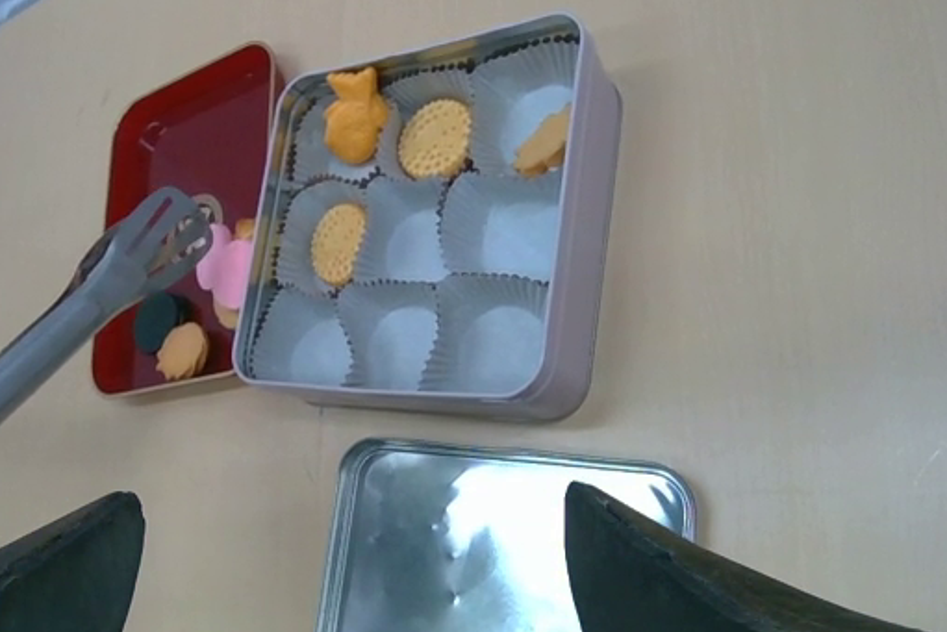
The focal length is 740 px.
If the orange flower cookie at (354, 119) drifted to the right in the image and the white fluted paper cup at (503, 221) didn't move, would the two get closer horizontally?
Yes.
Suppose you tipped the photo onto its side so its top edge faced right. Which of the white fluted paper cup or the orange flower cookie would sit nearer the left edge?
The white fluted paper cup.
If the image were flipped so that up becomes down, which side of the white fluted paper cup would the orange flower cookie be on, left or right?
Left.
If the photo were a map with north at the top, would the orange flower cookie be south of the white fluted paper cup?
No.
